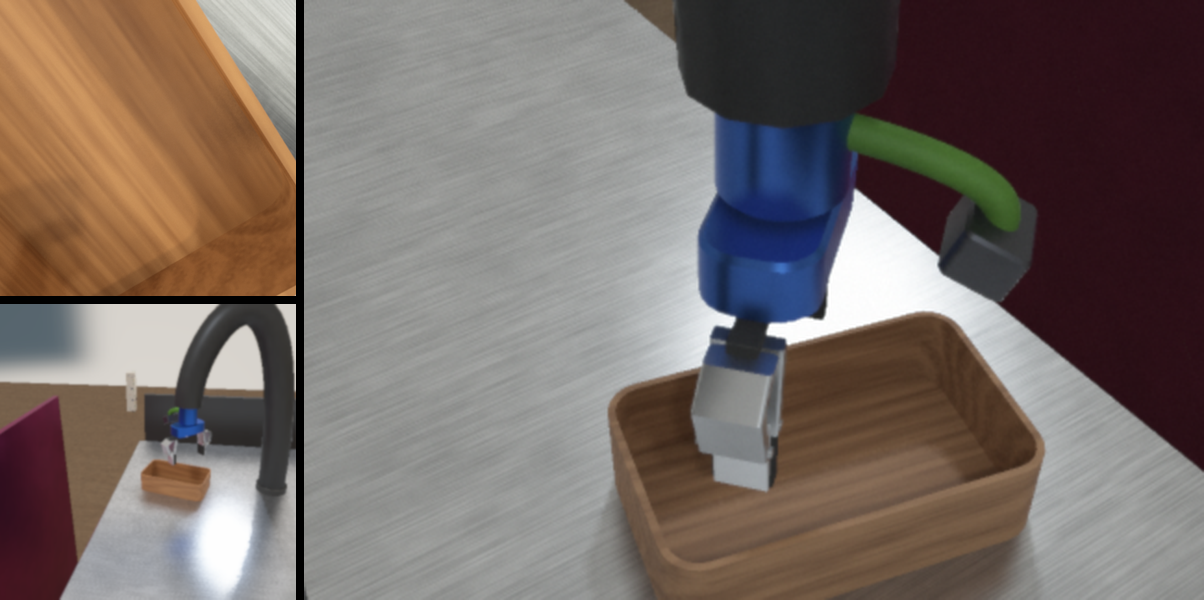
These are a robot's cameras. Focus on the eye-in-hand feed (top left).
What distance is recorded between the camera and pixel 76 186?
0.202 meters

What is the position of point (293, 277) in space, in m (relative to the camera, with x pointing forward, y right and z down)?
(0.172, 0.053, 0.047)

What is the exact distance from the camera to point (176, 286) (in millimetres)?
206

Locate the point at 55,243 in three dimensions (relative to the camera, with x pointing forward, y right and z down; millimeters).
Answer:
(213, -43, 44)

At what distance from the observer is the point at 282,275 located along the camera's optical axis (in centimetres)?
17.6

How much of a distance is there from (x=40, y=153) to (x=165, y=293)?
0.270 feet

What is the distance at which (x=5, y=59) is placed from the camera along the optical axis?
17.9 cm

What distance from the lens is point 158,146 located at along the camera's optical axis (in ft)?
0.646

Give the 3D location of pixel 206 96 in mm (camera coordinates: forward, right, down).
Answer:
(190, 23, -21)

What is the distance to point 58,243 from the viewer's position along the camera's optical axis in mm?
213

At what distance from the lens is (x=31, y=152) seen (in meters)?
0.195

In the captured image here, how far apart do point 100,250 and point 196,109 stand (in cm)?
7.9

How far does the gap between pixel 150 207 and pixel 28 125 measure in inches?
2.53

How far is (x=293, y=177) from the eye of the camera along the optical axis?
151 mm

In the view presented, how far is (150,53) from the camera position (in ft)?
0.595

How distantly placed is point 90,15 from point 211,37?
61 mm

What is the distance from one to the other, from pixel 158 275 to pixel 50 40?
11.7 centimetres
